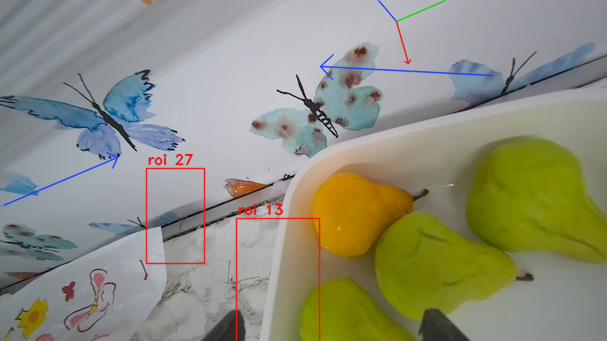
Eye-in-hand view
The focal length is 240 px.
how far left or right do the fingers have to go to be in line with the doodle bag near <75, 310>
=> left by 11.8 inches
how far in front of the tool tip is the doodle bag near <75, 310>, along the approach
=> 5.0 inches
